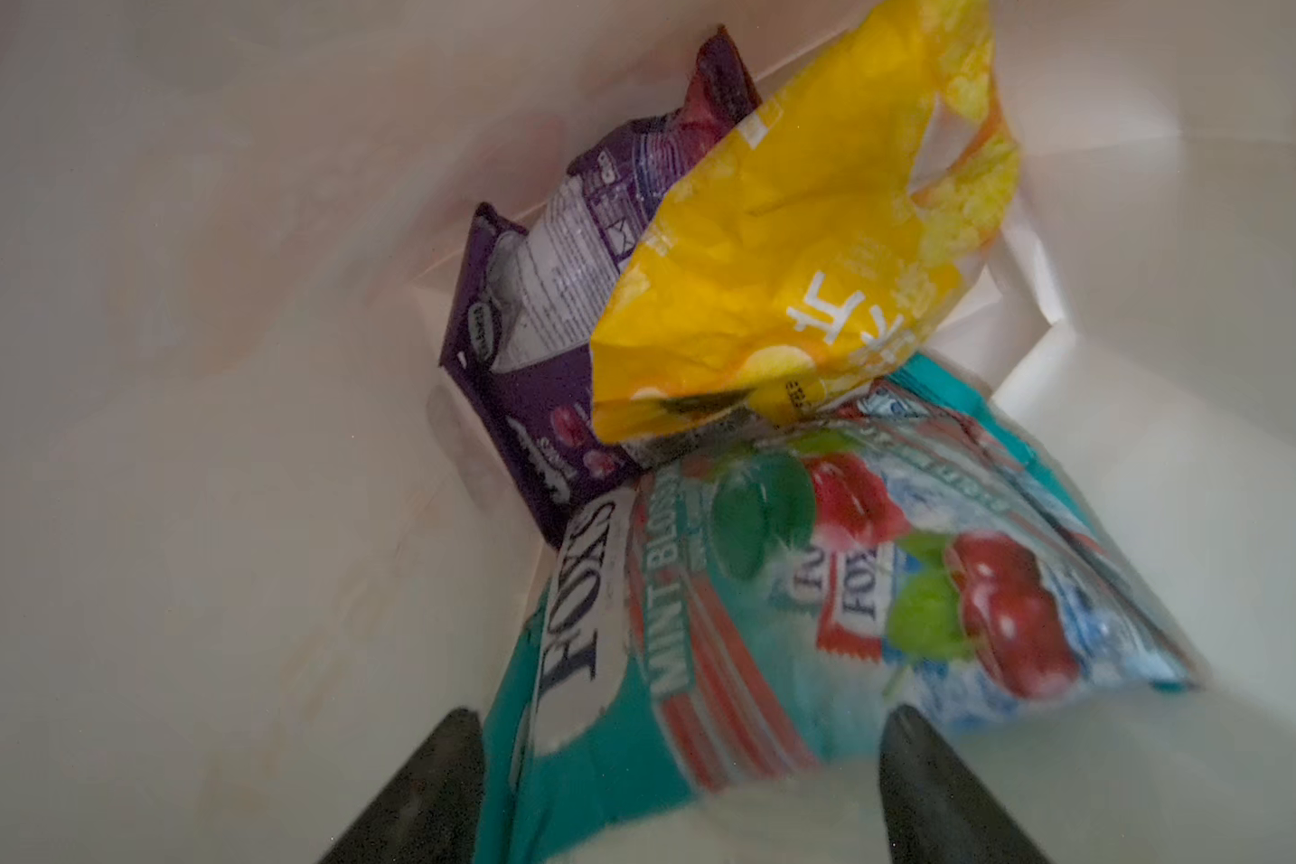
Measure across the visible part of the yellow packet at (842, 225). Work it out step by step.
Physical span: about 7.1 cm
Edges: (730, 134), (948, 312)
Span in pixels = sqrt((948 - 730)^2 + (312 - 134)^2) = 281 px
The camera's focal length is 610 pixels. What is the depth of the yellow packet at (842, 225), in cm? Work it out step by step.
Depth = focal length * physical span / span in pixels = 610 * 7.1 / 281 = 15.4 cm
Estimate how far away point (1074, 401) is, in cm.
20.6
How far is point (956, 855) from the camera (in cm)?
7.0
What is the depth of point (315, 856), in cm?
14.2
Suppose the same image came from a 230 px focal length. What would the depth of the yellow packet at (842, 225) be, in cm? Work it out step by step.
Depth = focal length * physical span / span in pixels = 230 * 7.1 / 281 = 5.8 cm
